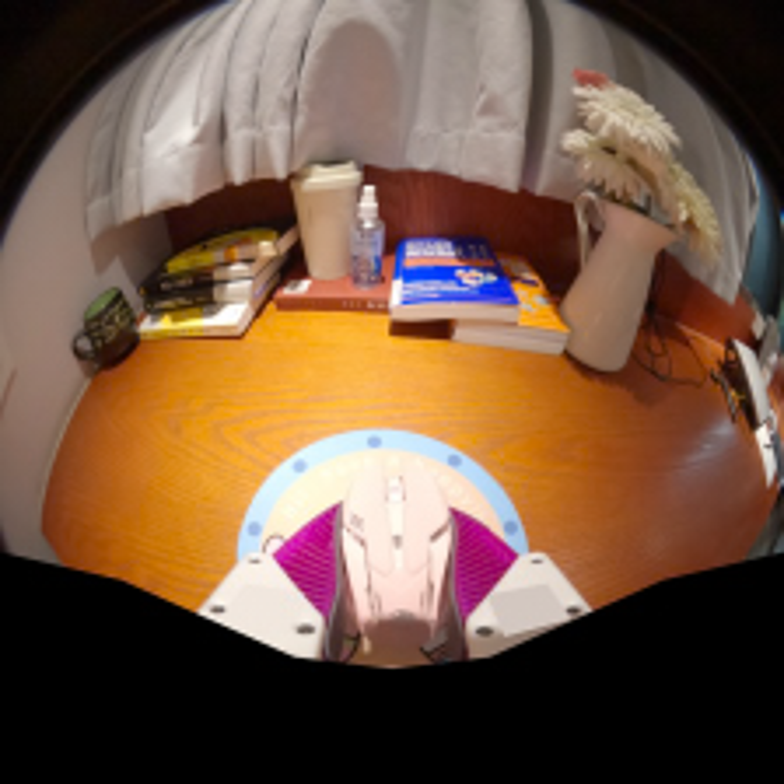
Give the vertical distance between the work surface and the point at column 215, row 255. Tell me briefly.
It's 0.088 metres up.
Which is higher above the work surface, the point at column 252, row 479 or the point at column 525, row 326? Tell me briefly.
It's the point at column 525, row 326.
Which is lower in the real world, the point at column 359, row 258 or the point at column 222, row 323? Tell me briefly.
The point at column 222, row 323 is lower.
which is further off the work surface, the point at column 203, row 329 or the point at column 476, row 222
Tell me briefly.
It's the point at column 476, row 222.
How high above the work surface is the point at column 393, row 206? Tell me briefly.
Its height is 0.103 metres.
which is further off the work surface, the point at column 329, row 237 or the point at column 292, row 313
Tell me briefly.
It's the point at column 329, row 237.
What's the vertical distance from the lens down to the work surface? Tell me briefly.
It's 0.227 metres up.
